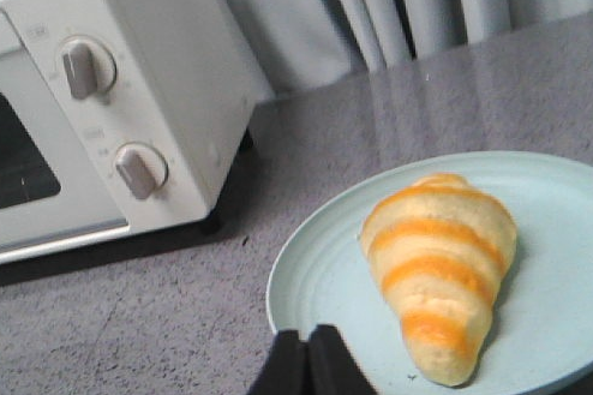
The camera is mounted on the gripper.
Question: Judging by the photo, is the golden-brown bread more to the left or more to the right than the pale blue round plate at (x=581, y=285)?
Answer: Left.

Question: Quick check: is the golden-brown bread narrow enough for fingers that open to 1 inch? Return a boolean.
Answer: False

